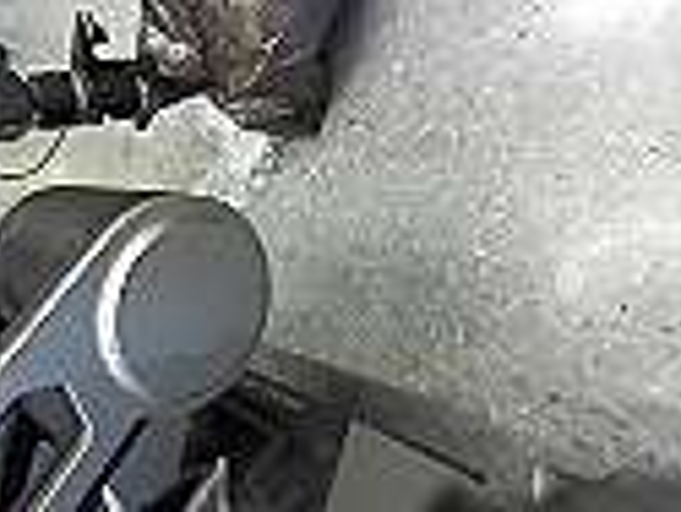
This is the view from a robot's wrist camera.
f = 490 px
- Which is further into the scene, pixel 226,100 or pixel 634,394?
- Pixel 226,100
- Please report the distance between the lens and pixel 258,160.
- About 64.3 cm
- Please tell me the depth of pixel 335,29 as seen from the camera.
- About 58.4 cm
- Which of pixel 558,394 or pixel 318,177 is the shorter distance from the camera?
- Pixel 558,394
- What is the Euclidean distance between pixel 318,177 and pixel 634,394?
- About 38.4 cm
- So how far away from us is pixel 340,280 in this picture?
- About 57.2 cm
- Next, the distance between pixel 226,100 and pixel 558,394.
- About 46.3 cm
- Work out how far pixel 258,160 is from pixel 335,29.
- About 18.5 cm
